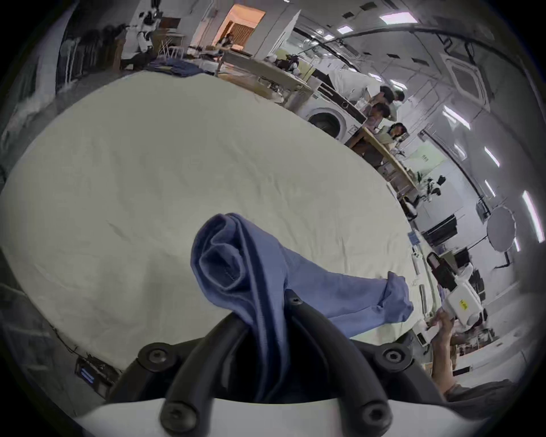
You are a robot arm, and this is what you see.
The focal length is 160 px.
**Question:** Estimate depth: the point at [299, 145]. Report lengths in mm.
**Answer:** 559

**Question:** Estimate depth: the point at [176, 173]. Report lengths in mm.
**Answer:** 246

**Question:** Estimate depth: the point at [362, 247]. Report lengths in mm.
**Answer:** 422

**Question:** Estimate depth: the point at [145, 201]. Report lengths in mm.
**Answer:** 195

**Question:** Estimate depth: the point at [370, 109]. Report lengths in mm.
**Answer:** 1711

**Question:** Estimate depth: the point at [347, 164]. Report lengths in mm.
**Answer:** 757

**Question:** Distance between the point at [145, 201] and the point at [299, 145] please
Report lengths in mm.
**Answer:** 527

